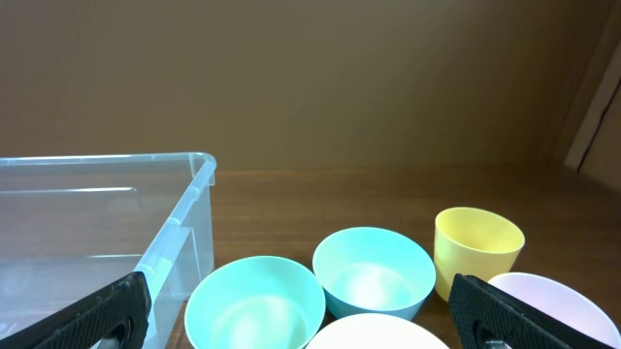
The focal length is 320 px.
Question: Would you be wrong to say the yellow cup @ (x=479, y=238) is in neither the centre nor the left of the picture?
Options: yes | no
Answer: no

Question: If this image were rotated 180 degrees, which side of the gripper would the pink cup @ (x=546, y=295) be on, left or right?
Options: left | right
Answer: left

